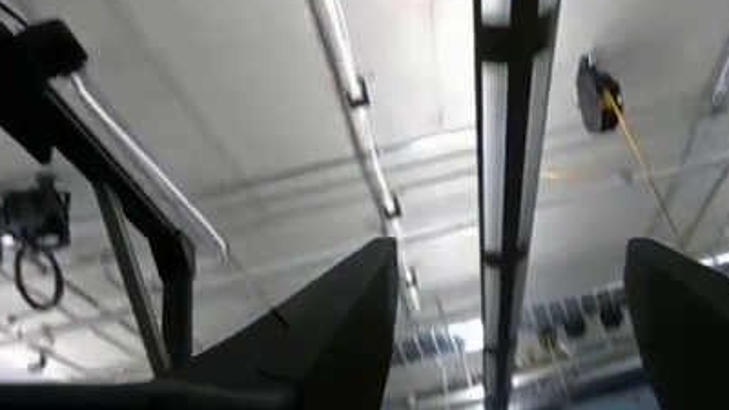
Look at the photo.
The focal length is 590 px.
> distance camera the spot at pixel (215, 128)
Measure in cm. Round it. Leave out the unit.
274
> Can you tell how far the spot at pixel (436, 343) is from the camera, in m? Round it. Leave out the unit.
4.33
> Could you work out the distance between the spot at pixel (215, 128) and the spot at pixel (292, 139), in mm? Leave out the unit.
344
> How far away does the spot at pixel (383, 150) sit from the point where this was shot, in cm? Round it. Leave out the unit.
298
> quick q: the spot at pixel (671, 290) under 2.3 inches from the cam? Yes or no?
No
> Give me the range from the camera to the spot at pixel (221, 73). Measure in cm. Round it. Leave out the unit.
246
